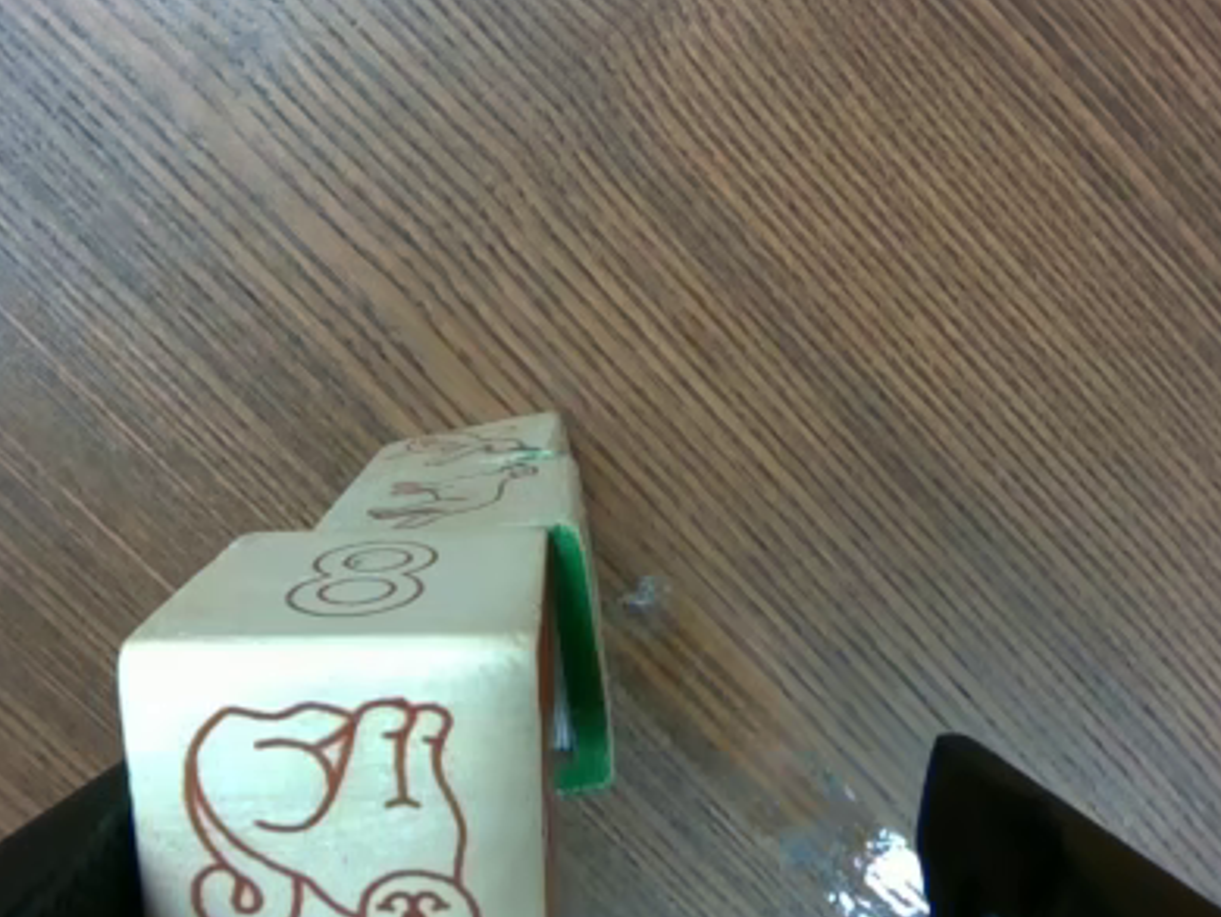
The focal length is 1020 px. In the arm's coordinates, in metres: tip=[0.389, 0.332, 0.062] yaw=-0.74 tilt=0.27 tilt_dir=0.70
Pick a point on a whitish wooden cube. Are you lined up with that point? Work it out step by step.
Whitish wooden cube: pixel (339, 665)
Spot straight below the gripper: (567, 782)
Offset right in the picture ≈ -0.018 m
Offset up in the picture ≈ 0.019 m
Picture right, in the arm's axes = (cos(yaw), sin(yaw)) = (cos(-0.74), sin(-0.74)) = (0.738, -0.674)
Picture up, in the arm's axes = (-sin(yaw), cos(yaw)) = (0.674, 0.738)
Move = offset right · picture right + offset up · picture up = -0.018 · (0.738, -0.674) + 0.019 · (0.674, 0.738) = (0.000, 0.026) m
Goal = tip + move = (0.389, 0.332) + (0.000, 0.026) = (0.389, 0.358) m
Length of the move = √(0.000² + 0.026²) = 0.026 m
Lined up (within 0.02 m)? 0.026 ≥ 0.02, so no
